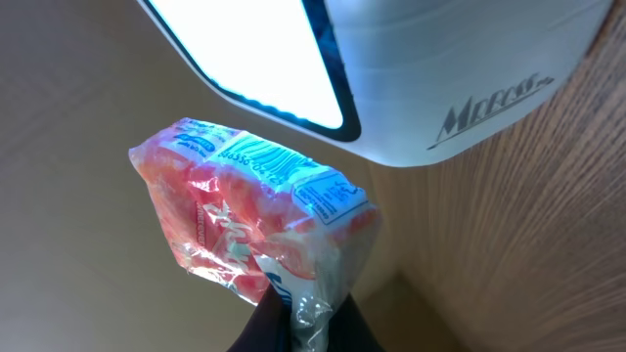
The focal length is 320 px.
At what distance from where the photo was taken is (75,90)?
0.167 metres

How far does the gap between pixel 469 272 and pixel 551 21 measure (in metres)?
0.302

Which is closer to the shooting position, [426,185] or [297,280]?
[297,280]

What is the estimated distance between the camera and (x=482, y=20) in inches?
2.49

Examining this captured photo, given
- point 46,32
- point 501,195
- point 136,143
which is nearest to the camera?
point 46,32

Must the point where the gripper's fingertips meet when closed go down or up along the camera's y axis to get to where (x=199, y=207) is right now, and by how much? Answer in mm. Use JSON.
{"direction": "up", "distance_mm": 25}

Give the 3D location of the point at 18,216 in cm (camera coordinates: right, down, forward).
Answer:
(-17.8, 2.5, 19.2)

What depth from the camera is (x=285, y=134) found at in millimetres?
276

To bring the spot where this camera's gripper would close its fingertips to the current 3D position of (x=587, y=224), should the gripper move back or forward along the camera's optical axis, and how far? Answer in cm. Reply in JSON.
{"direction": "forward", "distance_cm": 4.1}

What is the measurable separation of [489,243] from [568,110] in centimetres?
15.2

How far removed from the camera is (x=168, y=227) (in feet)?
0.331

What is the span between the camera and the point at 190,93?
203 mm

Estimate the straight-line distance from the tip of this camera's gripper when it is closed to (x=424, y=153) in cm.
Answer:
5.4

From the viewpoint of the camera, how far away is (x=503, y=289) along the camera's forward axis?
271 millimetres

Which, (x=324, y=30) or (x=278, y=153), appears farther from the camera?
(x=278, y=153)

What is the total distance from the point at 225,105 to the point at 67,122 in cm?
9.2

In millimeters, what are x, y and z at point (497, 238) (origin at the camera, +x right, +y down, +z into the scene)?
(129, 43, 216)

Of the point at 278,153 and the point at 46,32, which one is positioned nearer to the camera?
the point at 278,153

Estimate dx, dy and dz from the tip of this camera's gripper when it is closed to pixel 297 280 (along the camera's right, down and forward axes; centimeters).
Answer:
(-0.2, -1.2, -2.7)

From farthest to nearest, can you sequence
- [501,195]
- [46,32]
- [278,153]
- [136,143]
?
[136,143] → [501,195] → [46,32] → [278,153]

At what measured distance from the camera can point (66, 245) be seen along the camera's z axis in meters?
0.223

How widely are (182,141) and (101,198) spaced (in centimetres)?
15.9

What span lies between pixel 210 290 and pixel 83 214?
19.0 cm

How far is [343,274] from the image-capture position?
0.069 m

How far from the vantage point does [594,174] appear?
116mm

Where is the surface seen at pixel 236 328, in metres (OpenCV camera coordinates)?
(-0.110, 0.228, 0.469)

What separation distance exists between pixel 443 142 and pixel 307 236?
53 mm
